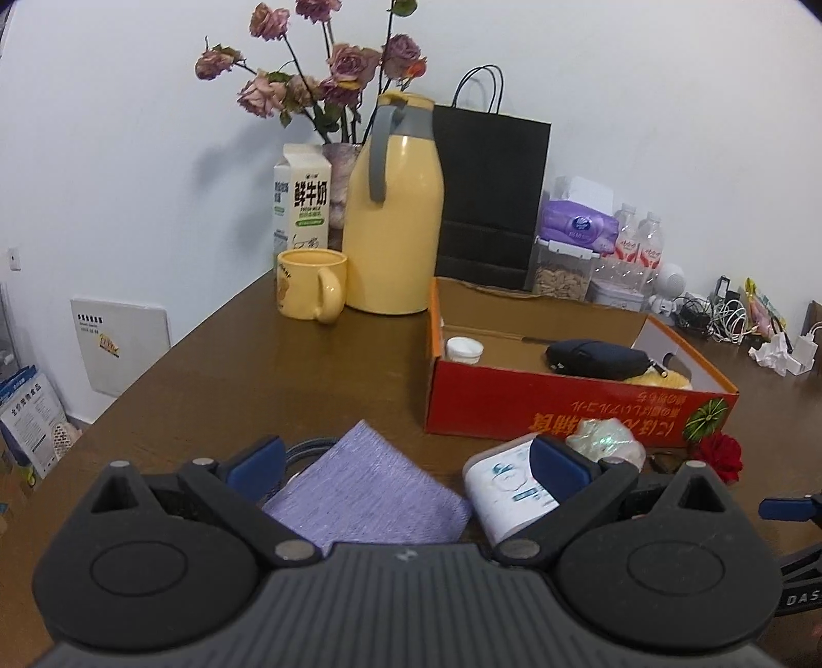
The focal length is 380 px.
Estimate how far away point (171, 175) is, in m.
0.697
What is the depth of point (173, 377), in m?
0.334
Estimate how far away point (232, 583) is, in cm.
4.7
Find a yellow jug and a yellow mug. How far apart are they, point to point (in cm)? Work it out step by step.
Yellow jug: at (395, 186), depth ≈ 46.0 cm
Yellow mug: at (312, 277), depth ≈ 46.3 cm
Offset across the image ≈ 15.5 cm
Depth offset = 46.3 − 46.0 = 0.3 cm
Total distance = √(offset across the image² + depth offset²) = √(15.5² + 0.3²) = 15.5 cm
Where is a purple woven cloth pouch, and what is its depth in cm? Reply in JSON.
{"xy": [363, 493], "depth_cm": 20.7}
